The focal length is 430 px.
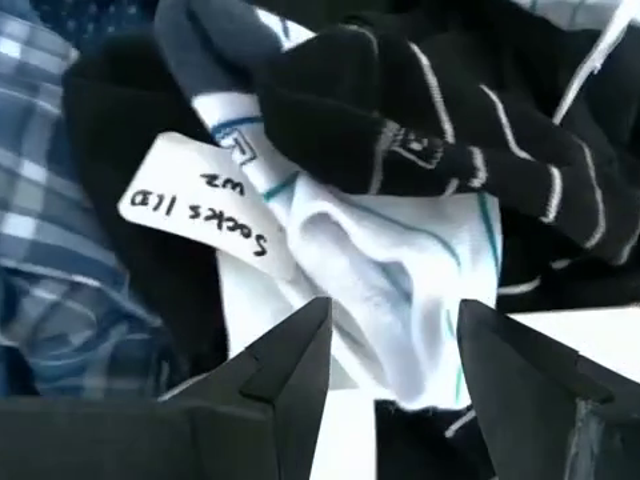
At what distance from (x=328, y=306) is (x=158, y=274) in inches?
2.38

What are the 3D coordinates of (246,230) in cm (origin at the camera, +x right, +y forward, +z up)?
(-2.0, 11.8, 0.3)

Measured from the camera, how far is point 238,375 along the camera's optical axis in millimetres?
67

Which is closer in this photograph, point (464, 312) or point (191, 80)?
point (464, 312)

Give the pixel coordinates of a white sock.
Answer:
(366, 254)

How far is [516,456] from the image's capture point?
7.2 cm

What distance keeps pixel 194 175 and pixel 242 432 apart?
0.282 ft

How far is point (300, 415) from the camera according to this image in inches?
2.86

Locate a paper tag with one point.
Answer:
(200,212)

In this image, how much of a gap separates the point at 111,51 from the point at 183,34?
0.090ft

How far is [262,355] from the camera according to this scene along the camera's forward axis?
7.4 centimetres

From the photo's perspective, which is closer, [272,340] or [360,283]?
[272,340]

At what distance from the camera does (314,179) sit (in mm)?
115

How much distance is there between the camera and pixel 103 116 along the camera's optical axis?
0.128 metres

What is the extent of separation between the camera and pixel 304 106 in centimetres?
10.7

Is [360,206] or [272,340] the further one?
[360,206]

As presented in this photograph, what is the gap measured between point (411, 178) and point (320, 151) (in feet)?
0.079

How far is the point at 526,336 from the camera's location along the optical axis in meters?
0.078

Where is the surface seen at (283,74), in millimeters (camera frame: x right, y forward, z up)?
(-9, 114, 43)
